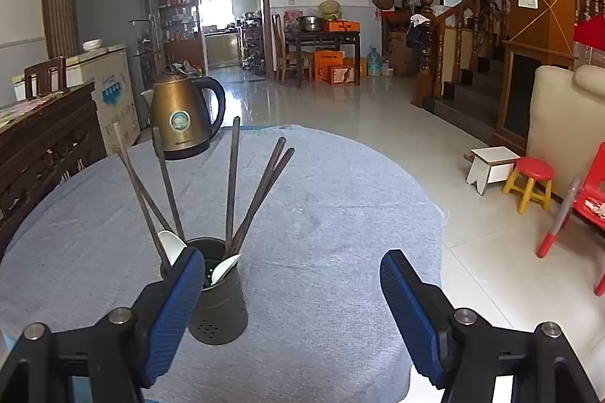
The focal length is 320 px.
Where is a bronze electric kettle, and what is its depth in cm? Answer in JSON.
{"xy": [178, 110], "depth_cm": 75.1}
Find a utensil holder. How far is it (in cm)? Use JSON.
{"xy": [219, 320], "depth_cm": 29.5}
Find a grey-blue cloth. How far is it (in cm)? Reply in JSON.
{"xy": [319, 358], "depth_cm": 29.6}
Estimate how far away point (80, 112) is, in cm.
89.3
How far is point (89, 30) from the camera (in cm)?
247.5
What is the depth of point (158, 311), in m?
0.078
